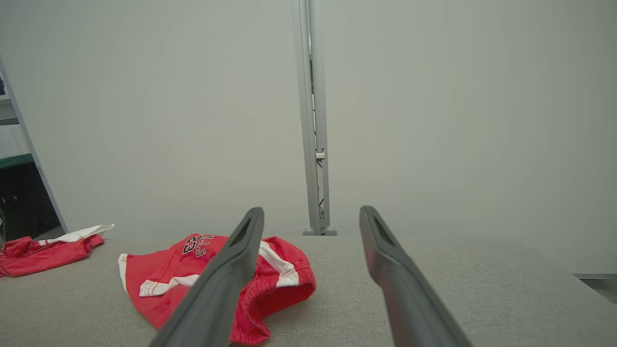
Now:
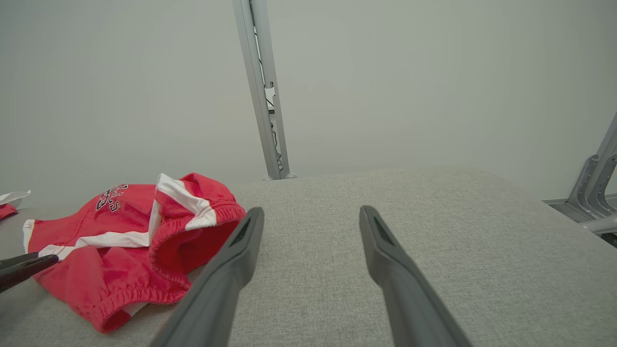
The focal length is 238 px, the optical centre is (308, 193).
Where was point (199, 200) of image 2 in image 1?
[286, 263]
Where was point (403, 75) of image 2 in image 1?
[441, 147]
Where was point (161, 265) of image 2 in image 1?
[251, 312]
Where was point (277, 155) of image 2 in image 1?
[320, 211]
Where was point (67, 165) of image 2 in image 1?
[140, 203]
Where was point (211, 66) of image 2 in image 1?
[273, 133]
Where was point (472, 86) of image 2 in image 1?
[508, 159]
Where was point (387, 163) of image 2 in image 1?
[425, 224]
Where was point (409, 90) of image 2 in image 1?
[446, 160]
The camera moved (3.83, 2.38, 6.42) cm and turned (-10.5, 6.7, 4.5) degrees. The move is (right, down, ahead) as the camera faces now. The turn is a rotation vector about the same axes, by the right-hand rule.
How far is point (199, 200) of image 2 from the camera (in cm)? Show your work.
In image 1: (286, 263)
Lens distortion: small
With the camera's turn undone = (286, 263) rotated by (10.5, -6.7, -4.5) degrees = (263, 221)
Shift in x = 263 − 199 = 64 px
Pixels from centre = 263 − 308 = -45 px
Depth = (focal length × move right − pixels from centre × move ahead) / shift = (238 × 3.83 − (-45) × 6.42) / 64 = (911.54 − (-288.9)) / 64 = 1200.44 / 64 = 18.8 cm
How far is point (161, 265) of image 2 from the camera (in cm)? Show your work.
In image 1: (251, 312)
Lens distortion: small
With the camera's turn undone = (251, 312) rotated by (10.5, -6.7, -4.5) degrees = (234, 269)
Shift in x = 234 − 161 = 73 px
Pixels from centre = 234 − 308 = -74 px
Depth = (focal length × move right − pixels from centre × move ahead) / shift = (238 × 3.83 − (-74) × 6.42) / 73 = (911.54 − (-475.08)) / 73 = 1386.62 / 73 = 19.0 cm
